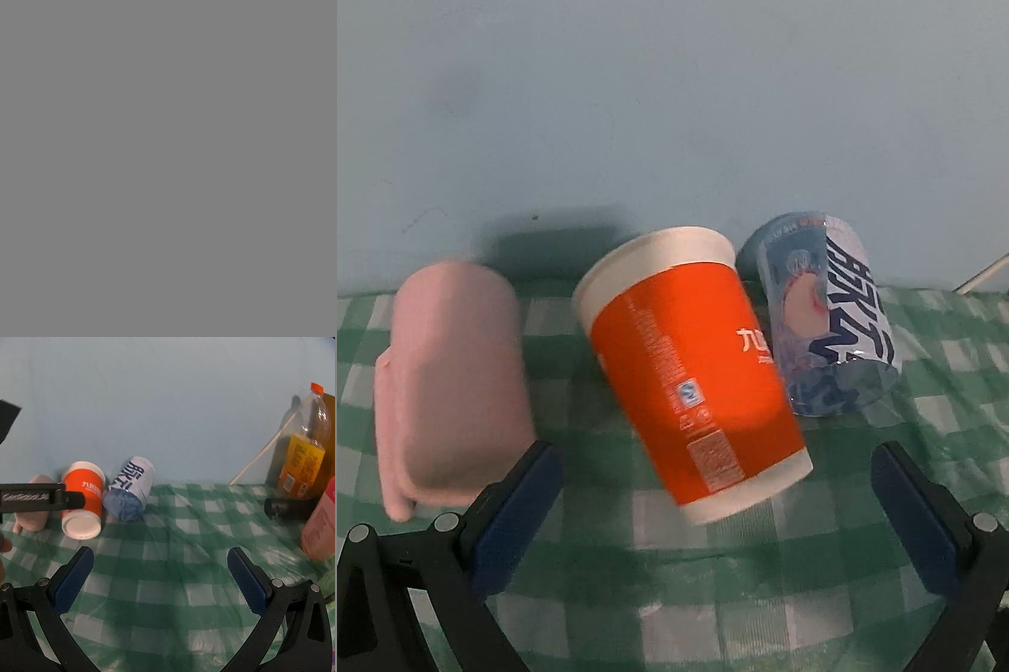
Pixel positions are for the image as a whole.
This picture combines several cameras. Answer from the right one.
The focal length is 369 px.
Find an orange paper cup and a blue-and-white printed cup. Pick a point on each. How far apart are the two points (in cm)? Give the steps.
Orange paper cup: pixel (699, 369), depth ≈ 13.4 cm
Blue-and-white printed cup: pixel (828, 327), depth ≈ 16.6 cm
Difference across the image ≈ 6.1 cm
Depth difference = 16.6 - 13.4 = 3.2 cm
Total distance = sqrt(difference across the image^2 + depth difference^2) = sqrt(6.1^2 + 3.2^2) = 6.9 cm
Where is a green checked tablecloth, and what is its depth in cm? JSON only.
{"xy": [716, 609], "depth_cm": 13.9}
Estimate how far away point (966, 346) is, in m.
0.27
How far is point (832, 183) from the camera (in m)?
0.21
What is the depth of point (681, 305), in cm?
14.1
